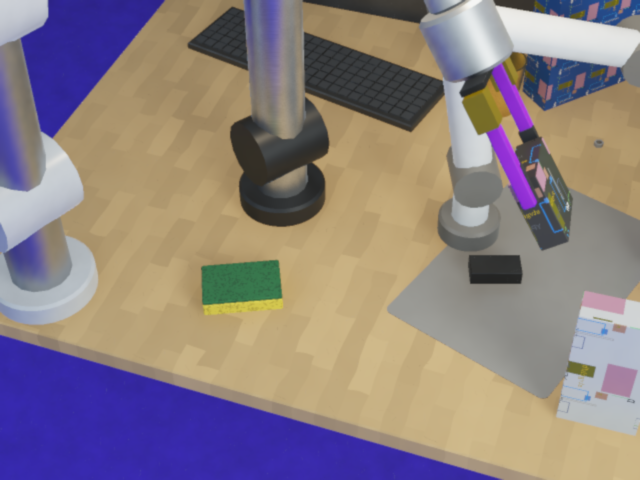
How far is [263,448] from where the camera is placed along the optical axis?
85.53 inches

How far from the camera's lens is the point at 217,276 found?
147.1cm

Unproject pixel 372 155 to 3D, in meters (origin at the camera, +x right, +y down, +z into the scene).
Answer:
(0.080, -0.128, 1.679)

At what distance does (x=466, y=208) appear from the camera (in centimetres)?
149.4

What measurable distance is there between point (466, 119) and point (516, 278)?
23.7 centimetres

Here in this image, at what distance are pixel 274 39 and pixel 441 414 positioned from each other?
504mm

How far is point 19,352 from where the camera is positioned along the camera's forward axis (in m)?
2.356

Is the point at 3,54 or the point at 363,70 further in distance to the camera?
the point at 363,70

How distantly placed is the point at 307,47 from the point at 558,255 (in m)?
0.590

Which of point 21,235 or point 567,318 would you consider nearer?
point 21,235

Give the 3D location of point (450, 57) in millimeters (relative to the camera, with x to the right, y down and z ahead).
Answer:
(119, -167, 1008)

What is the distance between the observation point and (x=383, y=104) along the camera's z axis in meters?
1.739

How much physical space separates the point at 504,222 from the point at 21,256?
66.4cm

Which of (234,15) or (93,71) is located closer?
(234,15)

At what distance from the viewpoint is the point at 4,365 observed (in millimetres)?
2331

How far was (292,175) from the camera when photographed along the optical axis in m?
1.540

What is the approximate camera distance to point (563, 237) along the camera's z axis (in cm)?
104.8
